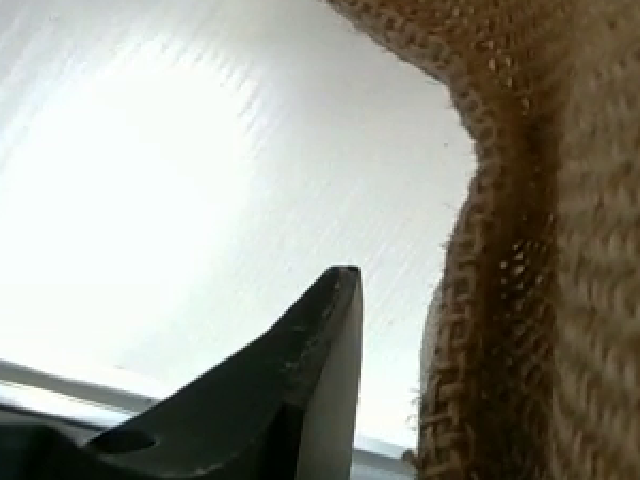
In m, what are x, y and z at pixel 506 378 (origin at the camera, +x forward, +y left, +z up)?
(0.088, -0.020, -0.015)

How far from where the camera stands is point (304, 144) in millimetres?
288

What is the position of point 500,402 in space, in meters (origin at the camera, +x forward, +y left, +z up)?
(0.089, -0.020, -0.017)

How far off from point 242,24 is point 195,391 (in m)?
0.184

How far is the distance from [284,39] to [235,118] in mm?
30

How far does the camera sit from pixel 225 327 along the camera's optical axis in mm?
317

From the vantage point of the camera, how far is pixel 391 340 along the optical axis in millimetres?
355

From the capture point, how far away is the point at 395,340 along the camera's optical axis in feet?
1.170

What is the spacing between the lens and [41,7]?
0.233 metres

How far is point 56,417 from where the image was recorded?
30.8cm

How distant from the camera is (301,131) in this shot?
0.936 ft

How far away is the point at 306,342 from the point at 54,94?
0.549ft

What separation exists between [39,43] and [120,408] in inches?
5.56

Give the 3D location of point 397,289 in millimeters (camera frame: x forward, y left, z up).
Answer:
(342, -33, -20)

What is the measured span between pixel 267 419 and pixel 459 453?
0.067ft

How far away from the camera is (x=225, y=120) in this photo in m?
0.272

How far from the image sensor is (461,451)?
3.44 inches
